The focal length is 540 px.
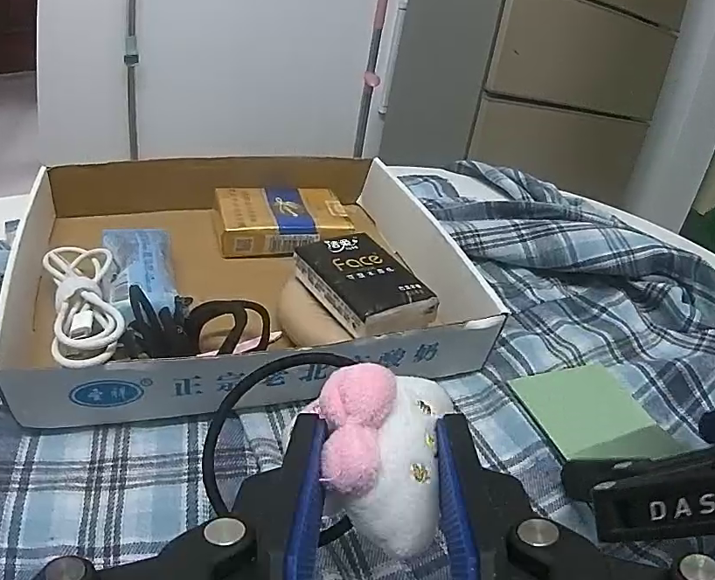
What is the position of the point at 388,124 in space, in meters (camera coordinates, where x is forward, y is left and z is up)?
(1.469, -0.085, 0.468)

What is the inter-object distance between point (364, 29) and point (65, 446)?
1.361 m

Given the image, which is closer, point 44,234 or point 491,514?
point 491,514

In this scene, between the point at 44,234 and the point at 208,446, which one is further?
the point at 44,234

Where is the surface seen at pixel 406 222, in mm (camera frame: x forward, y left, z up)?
(352, -32, 45)

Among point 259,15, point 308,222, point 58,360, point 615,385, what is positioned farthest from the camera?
point 259,15

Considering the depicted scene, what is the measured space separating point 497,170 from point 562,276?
0.578 feet

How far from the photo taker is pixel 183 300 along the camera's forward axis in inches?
9.63

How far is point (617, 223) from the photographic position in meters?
0.394

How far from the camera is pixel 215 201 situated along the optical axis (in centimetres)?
35.0

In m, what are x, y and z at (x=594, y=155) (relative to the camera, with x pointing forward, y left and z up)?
(1.187, -0.574, 0.327)

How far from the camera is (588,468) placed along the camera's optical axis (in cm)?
19.5

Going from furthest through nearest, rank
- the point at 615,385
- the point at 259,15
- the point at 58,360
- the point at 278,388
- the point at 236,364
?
the point at 259,15 > the point at 615,385 > the point at 278,388 > the point at 236,364 > the point at 58,360

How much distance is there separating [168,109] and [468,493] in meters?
1.374

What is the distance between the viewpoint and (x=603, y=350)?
31.8 centimetres

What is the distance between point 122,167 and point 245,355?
0.625 ft

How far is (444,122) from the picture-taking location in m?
1.184

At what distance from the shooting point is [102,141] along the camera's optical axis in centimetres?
124.6

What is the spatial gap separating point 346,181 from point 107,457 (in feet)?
0.864

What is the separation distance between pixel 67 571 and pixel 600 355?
31.8 centimetres

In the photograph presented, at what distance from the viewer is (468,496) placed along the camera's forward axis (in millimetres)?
88

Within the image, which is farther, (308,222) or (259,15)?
(259,15)

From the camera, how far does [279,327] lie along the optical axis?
0.931ft
